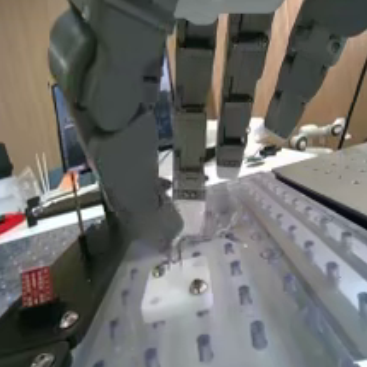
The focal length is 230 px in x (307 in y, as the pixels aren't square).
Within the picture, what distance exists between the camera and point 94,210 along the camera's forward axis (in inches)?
29.49

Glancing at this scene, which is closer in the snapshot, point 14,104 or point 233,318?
point 233,318

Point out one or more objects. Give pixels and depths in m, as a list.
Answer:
- small white block (178,290): 0.130 m

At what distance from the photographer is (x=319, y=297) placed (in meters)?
0.110

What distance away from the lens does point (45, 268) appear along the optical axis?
0.146m

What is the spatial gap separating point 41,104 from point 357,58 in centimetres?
353.4

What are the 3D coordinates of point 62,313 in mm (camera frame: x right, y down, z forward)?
(-72, 58, 140)

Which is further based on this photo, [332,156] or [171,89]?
[171,89]

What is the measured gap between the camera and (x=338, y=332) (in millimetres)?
92

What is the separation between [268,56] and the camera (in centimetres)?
235.6

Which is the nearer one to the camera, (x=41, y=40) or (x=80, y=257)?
(x=80, y=257)

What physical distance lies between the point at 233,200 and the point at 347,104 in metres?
2.970

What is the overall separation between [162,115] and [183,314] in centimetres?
88.1

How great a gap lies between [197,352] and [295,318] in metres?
0.046

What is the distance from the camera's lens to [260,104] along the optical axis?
2407mm

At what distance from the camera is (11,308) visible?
160 mm

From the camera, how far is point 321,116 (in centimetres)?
256.4

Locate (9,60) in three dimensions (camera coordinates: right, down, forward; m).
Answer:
(-1.942, -1.034, 2.635)
